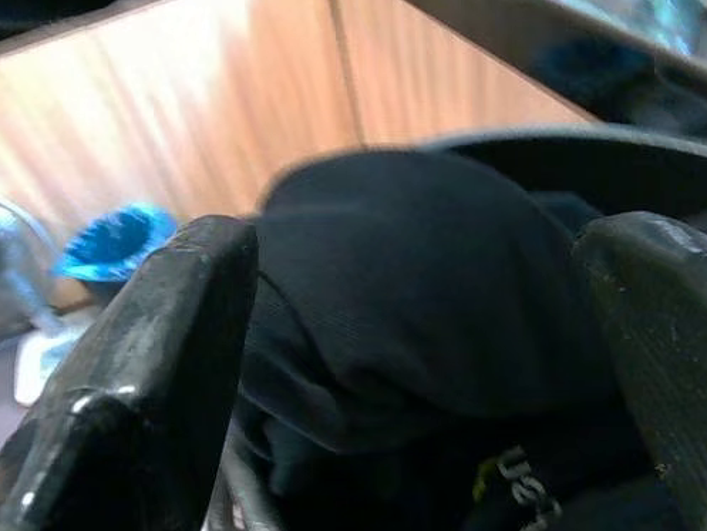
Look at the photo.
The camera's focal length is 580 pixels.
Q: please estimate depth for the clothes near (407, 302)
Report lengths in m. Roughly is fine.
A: 0.16
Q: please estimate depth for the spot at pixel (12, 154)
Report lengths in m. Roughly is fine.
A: 1.16
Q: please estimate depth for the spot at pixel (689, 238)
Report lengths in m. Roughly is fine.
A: 0.08
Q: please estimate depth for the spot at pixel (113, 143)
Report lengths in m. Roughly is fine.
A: 1.21
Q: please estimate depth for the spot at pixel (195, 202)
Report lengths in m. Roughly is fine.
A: 1.37
